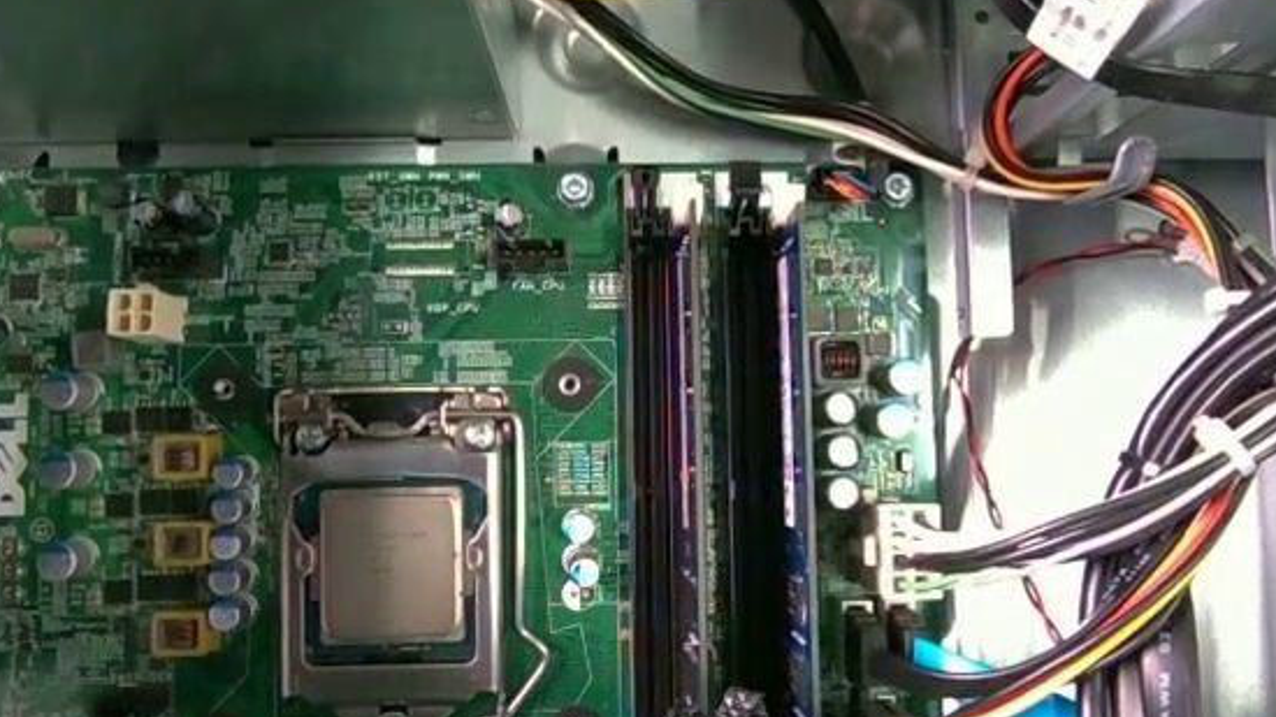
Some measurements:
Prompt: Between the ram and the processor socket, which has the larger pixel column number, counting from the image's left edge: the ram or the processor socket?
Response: the ram

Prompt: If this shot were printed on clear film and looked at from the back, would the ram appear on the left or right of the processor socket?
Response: left

